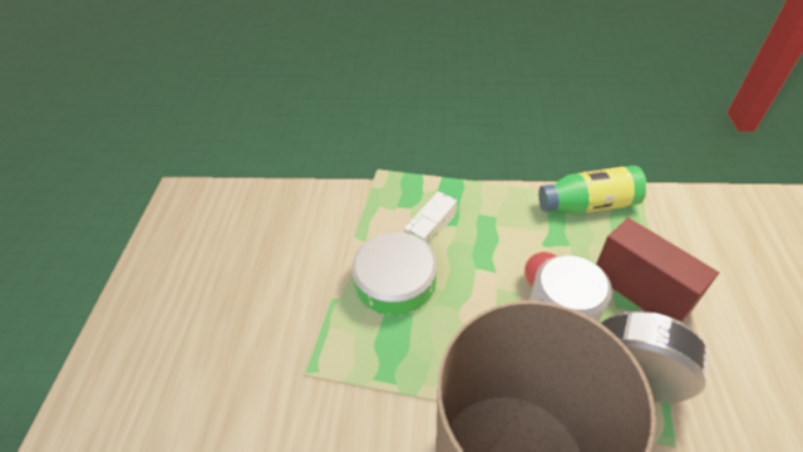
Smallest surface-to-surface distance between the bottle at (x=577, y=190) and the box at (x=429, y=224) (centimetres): 9.5
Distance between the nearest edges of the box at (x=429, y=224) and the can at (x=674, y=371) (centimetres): 19.2
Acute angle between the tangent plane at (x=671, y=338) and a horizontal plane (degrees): 7
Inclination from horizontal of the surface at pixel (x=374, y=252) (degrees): 0
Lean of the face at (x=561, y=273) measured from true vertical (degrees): 90
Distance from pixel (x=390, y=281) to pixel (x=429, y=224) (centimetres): 9.3
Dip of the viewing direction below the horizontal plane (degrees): 49
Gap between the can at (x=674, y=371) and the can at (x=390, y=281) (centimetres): 15.3
